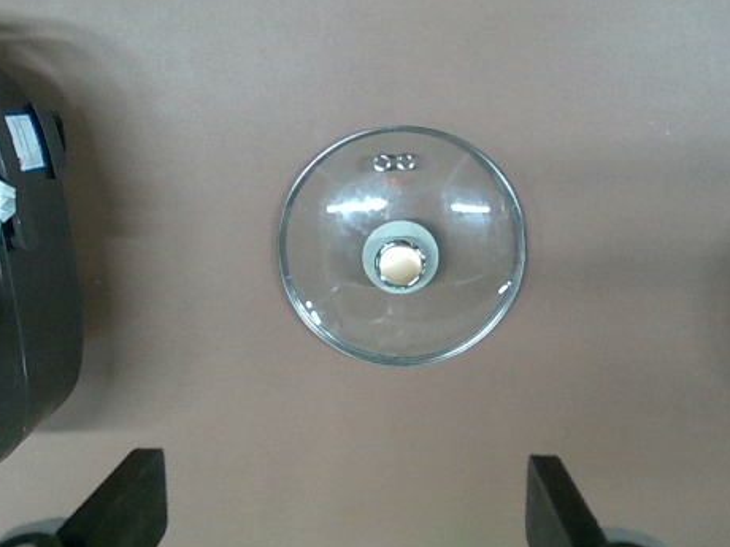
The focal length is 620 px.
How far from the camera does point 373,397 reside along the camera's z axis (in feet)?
2.124

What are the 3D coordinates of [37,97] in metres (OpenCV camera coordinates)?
(-0.307, -0.165, 0.578)

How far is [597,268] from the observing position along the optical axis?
0.599 metres

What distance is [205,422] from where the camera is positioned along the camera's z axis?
665mm

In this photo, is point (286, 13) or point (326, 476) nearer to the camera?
point (286, 13)

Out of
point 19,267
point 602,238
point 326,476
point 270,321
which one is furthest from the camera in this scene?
point 326,476

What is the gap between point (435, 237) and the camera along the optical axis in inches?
23.39

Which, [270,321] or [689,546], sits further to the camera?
[689,546]

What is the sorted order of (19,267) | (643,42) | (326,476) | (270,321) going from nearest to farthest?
(19,267) → (643,42) → (270,321) → (326,476)

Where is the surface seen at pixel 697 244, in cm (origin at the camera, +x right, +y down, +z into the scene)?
(32.5, -2.8, 58.7)

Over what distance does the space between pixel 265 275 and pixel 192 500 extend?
0.276 metres

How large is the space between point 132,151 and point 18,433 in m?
0.266

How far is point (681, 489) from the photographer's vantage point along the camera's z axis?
659 millimetres

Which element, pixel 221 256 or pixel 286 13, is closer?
pixel 286 13

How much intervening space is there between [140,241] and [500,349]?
376 millimetres

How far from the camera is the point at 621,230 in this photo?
588 millimetres

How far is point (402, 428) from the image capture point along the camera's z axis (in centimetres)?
65.6

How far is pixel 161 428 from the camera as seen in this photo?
2.196 feet

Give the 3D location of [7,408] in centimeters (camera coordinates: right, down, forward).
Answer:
(-27.4, 10.3, 48.0)

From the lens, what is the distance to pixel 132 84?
572mm

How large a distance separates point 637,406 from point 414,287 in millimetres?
281

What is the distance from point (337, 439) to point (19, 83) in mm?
468

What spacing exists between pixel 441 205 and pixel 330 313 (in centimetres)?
15.5
